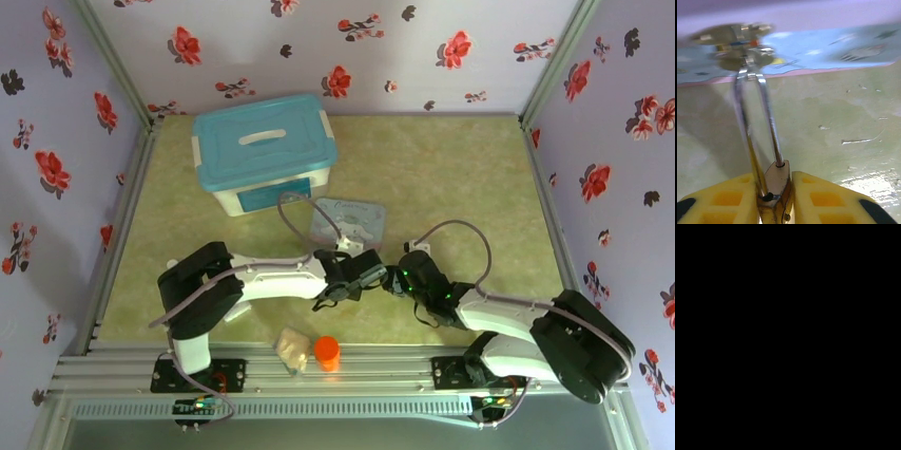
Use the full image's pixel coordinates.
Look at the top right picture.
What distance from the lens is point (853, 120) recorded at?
0.112 m

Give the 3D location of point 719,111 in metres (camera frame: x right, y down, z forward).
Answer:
(-0.043, 0.000, 0.112)

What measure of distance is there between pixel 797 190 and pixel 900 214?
0.256 ft

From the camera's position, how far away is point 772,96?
11.2 cm

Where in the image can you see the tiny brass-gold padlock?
[776, 174]

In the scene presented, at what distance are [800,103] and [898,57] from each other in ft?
0.195

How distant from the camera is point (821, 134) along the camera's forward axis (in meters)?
0.112

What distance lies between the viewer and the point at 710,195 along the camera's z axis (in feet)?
0.206

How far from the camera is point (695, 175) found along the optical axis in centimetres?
11.0

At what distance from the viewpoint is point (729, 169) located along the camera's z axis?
0.362 ft

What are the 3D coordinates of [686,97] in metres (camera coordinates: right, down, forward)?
(-0.065, -0.009, 0.112)

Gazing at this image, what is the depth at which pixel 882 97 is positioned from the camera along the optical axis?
11.3 cm

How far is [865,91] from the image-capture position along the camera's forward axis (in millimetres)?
113

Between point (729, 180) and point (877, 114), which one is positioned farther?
point (877, 114)

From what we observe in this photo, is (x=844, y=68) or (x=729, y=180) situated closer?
(x=729, y=180)
